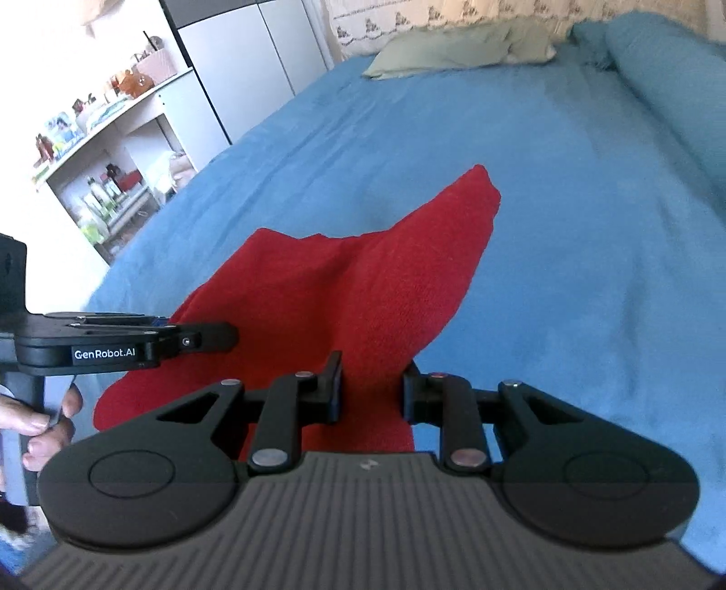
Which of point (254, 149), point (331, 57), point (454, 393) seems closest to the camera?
point (454, 393)

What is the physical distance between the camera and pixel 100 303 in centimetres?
55.9

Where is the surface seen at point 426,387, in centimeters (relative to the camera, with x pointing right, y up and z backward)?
(1.7, -3.0, -9.7)

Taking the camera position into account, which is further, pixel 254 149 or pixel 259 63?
pixel 259 63

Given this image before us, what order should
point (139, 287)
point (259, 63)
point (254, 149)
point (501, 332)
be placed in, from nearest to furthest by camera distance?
point (501, 332) < point (139, 287) < point (254, 149) < point (259, 63)

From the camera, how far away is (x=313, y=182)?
618 millimetres

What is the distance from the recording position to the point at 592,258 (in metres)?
0.325

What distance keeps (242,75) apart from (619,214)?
137.5 centimetres

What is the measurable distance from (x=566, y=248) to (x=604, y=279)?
63 millimetres

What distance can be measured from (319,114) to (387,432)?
0.980 meters

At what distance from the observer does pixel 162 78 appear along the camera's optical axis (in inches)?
32.48

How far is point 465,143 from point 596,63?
2.377ft

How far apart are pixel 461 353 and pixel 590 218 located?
25.7 cm

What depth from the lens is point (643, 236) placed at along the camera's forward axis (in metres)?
0.314

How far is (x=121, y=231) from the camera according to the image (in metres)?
1.034

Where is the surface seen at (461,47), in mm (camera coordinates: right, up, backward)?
(306, 791, -885)

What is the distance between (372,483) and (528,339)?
28.4 centimetres

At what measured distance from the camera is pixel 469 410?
0.252 ft

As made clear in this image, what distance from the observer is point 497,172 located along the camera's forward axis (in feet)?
1.578

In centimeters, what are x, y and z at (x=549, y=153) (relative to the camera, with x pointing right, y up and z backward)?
(30.4, 22.4, -47.9)

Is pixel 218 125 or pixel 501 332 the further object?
pixel 218 125

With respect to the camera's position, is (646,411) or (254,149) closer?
(646,411)

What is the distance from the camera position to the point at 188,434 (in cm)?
6.0
